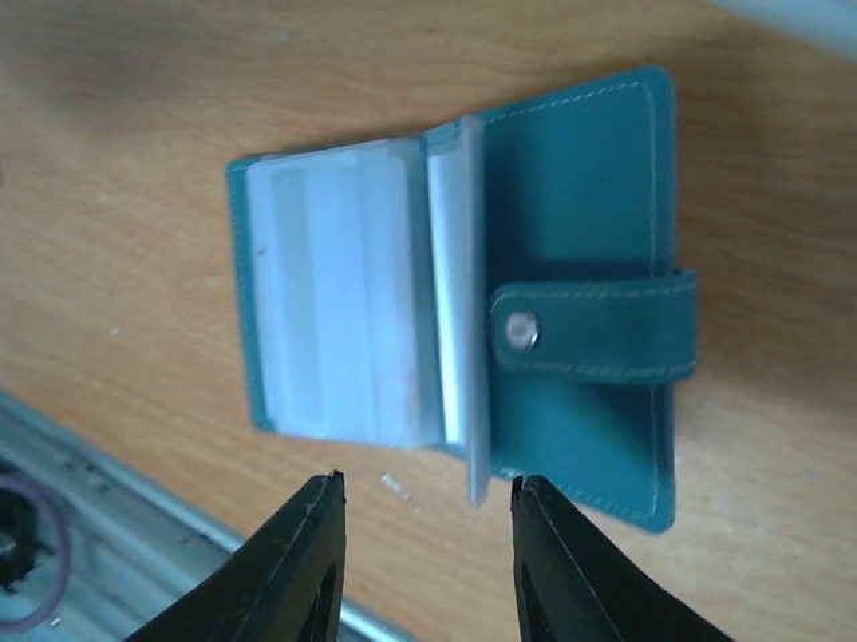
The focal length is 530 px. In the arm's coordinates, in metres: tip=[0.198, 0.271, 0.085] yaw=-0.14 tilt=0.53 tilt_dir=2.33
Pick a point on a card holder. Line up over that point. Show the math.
Card holder: at (533, 348)
Spot straight below the gripper: (508, 420)
Offset right in the picture ≈ 0.010 m
Offset up in the picture ≈ 0.024 m
Picture right, in the arm's axes = (cos(yaw), sin(yaw)) = (cos(-0.14), sin(-0.14)) = (0.990, -0.140)
Picture up, in the arm's axes = (-sin(yaw), cos(yaw)) = (0.140, 0.990)
Move = offset right * picture right + offset up * picture up = 0.010 * (0.990, -0.140) + 0.024 * (0.140, 0.990) = (0.013, 0.022) m
Target = tip + move = (0.198, 0.271) + (0.013, 0.022) = (0.211, 0.293) m
Length of the move = sqrt(0.013^2 + 0.022^2) = 0.026 m
Already lined up (within 0.02 m)? 0.026 >= 0.02, so no
